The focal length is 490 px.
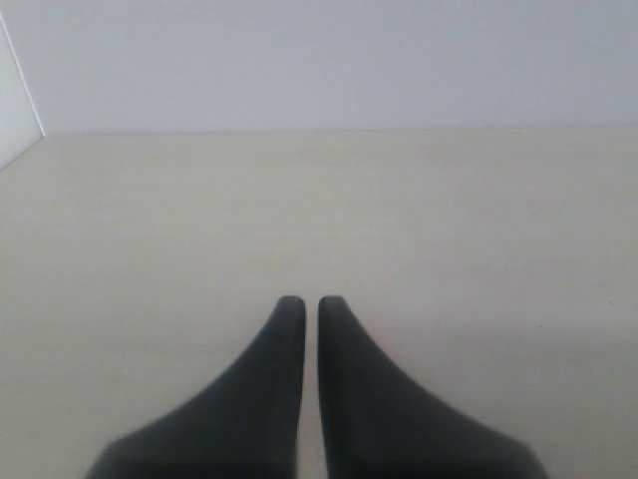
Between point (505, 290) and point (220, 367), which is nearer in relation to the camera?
point (220, 367)

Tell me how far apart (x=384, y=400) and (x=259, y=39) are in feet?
2.008

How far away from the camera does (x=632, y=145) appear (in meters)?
0.606

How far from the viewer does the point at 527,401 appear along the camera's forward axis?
0.311m

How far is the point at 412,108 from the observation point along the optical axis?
2.179ft

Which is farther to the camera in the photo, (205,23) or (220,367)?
(205,23)

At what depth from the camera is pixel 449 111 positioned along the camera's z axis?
2.179 feet

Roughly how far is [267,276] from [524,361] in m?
0.211

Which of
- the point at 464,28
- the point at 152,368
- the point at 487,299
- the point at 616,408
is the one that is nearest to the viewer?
the point at 616,408

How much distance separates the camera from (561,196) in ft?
1.687

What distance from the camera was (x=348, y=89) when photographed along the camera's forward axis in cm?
65.5

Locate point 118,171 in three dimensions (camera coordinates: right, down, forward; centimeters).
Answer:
(-24.9, -5.8, 61.8)

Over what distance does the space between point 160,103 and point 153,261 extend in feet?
1.014

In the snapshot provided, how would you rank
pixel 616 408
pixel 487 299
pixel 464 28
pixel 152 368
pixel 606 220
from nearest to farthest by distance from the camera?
pixel 616 408 < pixel 152 368 < pixel 487 299 < pixel 606 220 < pixel 464 28

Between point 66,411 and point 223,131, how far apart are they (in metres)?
0.454

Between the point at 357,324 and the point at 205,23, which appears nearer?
the point at 357,324

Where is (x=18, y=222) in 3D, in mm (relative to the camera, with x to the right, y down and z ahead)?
(-316, 5, 525)

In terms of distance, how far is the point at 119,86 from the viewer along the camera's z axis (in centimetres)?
67.1

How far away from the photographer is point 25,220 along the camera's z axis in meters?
0.528

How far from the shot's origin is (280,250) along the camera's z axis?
45.9cm

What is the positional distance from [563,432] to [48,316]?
1.249ft

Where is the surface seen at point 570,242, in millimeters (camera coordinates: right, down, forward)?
(228, 23, 446)

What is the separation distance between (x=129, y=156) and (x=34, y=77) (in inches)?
6.79
